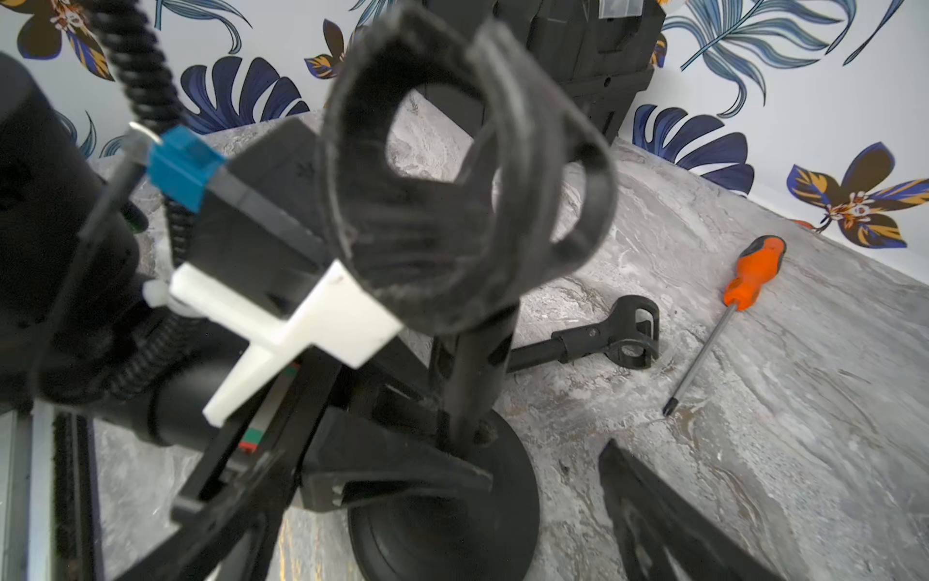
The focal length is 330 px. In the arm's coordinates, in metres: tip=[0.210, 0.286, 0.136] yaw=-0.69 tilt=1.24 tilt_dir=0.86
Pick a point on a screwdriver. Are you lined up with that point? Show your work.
Screwdriver: pixel (762, 257)
Where the gripper would land if it went straight down: (435, 541)
Offset right in the picture ≈ 0.320 m
Offset up in the picture ≈ 0.220 m
Picture right, in the arm's axes = (cos(yaw), sin(yaw)) = (cos(-0.69), sin(-0.69)) = (0.771, -0.637)
Picture up, in the arm's axes = (-sin(yaw), cos(yaw)) = (0.637, 0.771)
Move = offset right * picture right + offset up * picture up = 0.320 * (0.771, -0.637) + 0.220 * (0.637, 0.771) = (0.387, -0.034) m
New position = tip + move = (0.210, 0.286) + (0.387, -0.034) = (0.597, 0.252) m
Length of the move = sqrt(0.387^2 + (-0.034)^2) = 0.388 m
Lined up (within 0.02 m)? 0.388 >= 0.02, so no
